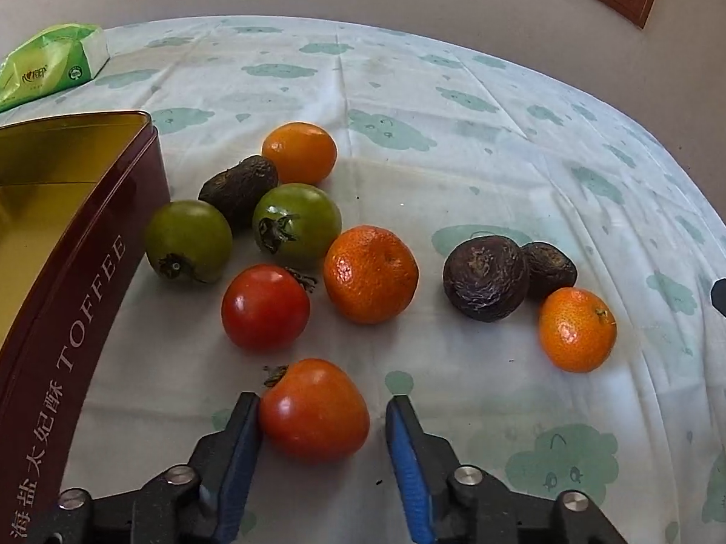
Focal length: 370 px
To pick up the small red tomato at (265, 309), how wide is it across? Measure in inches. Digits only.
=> 1.2
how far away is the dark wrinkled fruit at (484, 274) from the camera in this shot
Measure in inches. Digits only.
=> 5.8
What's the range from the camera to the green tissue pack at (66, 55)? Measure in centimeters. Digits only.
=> 24.5
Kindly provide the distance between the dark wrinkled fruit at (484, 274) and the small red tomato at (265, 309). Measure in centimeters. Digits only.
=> 9.1
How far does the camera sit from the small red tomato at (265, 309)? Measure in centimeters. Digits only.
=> 12.3
